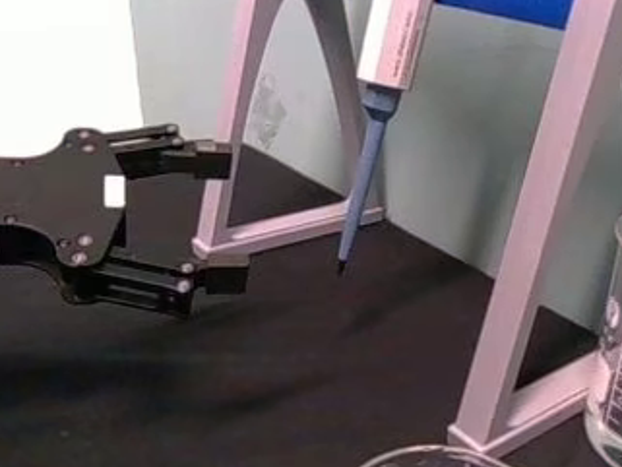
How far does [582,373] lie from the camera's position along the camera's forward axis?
415mm

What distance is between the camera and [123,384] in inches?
16.99

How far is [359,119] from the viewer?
2.035 feet

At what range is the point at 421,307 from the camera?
0.515m

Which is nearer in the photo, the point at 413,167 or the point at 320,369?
the point at 320,369

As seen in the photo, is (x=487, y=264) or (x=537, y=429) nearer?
(x=537, y=429)

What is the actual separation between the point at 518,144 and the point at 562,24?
7.43 inches

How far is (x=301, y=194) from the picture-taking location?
714 mm

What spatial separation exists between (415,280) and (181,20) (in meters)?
0.520

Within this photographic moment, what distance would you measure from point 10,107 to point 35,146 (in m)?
0.058

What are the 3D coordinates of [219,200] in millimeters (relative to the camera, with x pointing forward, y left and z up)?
(564, 63, 23)

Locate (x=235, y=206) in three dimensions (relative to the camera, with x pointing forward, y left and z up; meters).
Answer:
(0.690, 0.064, 0.023)

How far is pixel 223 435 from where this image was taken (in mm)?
390

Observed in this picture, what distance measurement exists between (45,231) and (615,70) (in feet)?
0.815

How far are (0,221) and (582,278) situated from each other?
346mm

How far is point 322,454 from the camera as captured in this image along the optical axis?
0.374 m

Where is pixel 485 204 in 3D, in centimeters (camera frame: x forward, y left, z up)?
(55.6, -12.9, 2.2)

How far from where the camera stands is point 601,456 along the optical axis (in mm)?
369

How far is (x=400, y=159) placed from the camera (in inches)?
24.80

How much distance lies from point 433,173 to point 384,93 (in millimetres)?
208

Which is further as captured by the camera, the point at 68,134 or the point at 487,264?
the point at 487,264
